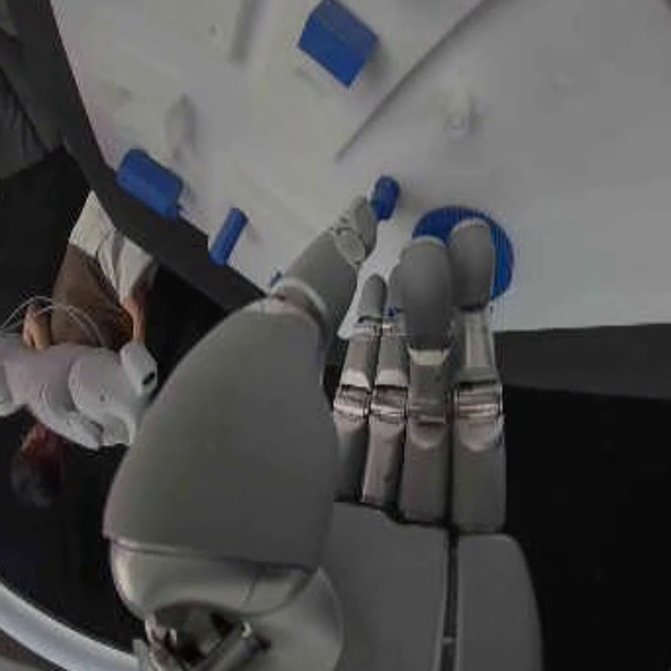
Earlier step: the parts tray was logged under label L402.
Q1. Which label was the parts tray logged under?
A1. The parts tray was logged under label L402.

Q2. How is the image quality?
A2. Dim and somewhat blurry.

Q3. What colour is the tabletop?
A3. White or light grey.

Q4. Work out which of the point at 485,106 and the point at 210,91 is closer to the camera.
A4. the point at 485,106

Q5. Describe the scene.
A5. A grey robotic hand with jointed fingers reaches over a pale table holding several blue pieces, including a round ridged one. To the left, beyond the table's dark edge, part of a person and a pale robotic arm are visible against a dark floor.

